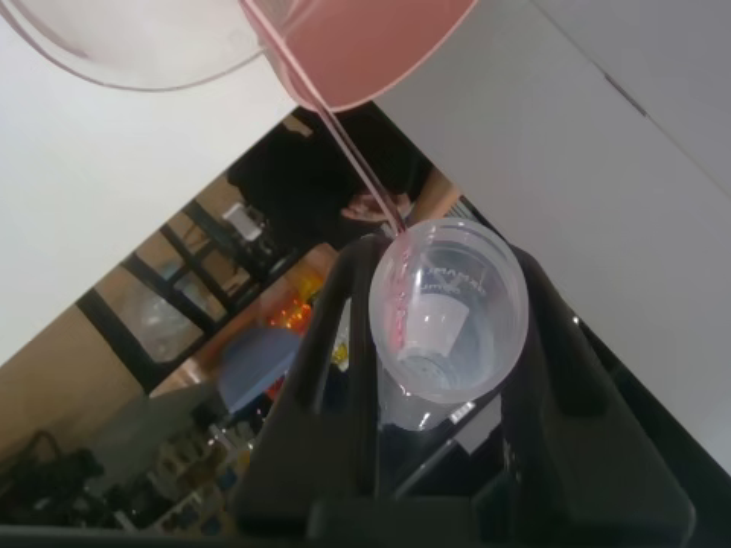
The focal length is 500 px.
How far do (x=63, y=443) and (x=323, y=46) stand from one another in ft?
7.06

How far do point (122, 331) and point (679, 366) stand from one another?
750mm

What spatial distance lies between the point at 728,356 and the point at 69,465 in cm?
223.7

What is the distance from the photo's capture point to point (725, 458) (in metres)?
0.48

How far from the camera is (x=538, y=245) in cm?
51.6

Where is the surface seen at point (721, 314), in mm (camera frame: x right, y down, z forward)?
(315, 36, 417)

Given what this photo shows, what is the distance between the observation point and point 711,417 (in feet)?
1.52

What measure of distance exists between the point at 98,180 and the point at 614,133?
387mm

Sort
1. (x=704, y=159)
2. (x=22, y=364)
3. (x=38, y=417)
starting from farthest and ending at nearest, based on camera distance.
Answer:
(x=38, y=417)
(x=22, y=364)
(x=704, y=159)

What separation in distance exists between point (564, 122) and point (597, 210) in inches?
3.51

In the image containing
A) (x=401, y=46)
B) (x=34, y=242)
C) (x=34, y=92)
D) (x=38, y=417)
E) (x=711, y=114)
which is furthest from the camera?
(x=38, y=417)

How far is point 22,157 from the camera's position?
241 millimetres

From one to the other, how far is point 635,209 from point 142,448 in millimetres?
2314

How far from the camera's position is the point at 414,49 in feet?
0.91

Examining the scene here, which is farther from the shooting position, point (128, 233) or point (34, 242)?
point (128, 233)

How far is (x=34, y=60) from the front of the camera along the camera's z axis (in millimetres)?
206

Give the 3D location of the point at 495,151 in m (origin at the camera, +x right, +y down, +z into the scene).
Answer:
(0.138, -0.129, 0.515)

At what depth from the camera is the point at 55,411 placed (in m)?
1.69

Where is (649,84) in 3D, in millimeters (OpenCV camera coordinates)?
(210, -140, 352)

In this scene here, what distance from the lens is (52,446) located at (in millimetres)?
1882

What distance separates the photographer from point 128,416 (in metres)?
2.06

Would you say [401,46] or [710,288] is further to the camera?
[710,288]
